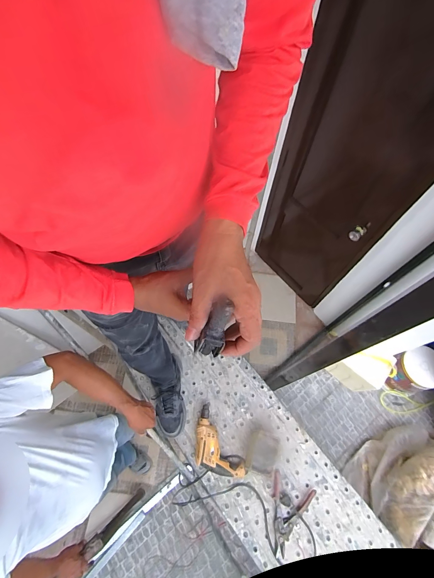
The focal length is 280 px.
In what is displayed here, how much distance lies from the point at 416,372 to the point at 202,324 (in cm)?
208.3

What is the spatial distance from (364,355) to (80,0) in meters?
1.94

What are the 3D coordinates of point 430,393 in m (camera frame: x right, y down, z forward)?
(1.508, 0.741, 1.998)

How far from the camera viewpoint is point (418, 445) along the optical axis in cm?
179.9

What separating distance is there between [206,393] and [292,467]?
0.42m

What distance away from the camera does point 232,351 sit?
0.31 metres

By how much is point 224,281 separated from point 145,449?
75.89 inches

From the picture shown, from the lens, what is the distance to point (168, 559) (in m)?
1.62

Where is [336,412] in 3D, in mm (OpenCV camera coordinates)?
(854, 879, 2012)

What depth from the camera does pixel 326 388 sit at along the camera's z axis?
2.08 m

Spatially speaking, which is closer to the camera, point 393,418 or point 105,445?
point 105,445

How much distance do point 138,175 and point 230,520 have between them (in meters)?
1.17

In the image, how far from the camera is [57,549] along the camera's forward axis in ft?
5.23

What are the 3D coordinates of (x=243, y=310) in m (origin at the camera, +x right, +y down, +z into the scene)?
(0.027, 0.023, 0.294)

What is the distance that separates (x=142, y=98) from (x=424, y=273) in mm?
1370

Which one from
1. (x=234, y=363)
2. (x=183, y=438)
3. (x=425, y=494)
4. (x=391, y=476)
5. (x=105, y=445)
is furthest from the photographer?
(x=391, y=476)

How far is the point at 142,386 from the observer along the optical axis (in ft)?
3.83

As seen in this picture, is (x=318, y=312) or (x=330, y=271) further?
(x=318, y=312)

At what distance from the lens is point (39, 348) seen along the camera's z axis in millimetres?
1504

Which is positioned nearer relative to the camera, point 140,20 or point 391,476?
point 140,20

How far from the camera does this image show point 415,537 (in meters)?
1.43

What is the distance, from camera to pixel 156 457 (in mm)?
1842

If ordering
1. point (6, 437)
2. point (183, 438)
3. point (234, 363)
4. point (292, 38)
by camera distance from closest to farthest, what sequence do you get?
point (292, 38) → point (6, 437) → point (183, 438) → point (234, 363)
